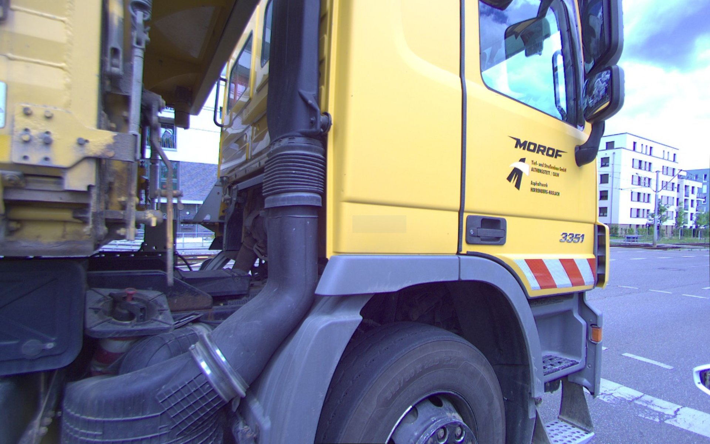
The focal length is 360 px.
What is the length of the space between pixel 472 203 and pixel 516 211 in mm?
481

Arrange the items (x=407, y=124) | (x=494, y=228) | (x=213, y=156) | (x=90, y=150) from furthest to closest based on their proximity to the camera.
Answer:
(x=213, y=156) > (x=494, y=228) > (x=407, y=124) > (x=90, y=150)

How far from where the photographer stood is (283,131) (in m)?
1.12

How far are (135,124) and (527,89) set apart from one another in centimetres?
286

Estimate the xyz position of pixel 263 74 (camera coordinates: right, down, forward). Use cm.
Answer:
(-33, -50, 127)

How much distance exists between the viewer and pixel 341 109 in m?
1.46

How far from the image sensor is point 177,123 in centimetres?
294

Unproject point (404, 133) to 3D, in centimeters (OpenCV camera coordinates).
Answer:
(20, -37, 154)

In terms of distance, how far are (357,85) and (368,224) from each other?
520 mm

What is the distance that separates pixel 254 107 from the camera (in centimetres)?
125

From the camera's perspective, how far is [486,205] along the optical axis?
4.52 feet

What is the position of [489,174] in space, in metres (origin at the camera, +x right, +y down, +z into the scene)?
(0.50, -0.18, 1.37)

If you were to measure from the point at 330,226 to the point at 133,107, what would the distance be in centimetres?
241

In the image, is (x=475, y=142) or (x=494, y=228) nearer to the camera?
(x=475, y=142)

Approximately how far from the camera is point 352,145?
148 cm

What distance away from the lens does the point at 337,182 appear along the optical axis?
4.79ft

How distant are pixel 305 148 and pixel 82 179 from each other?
0.77 metres

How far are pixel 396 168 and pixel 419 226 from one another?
261mm

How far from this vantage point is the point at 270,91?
4.02ft

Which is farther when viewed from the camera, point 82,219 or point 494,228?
point 494,228

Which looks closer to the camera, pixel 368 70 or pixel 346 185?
pixel 368 70

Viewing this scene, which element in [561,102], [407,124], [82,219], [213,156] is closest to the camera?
[82,219]

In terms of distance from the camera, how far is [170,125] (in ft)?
9.74
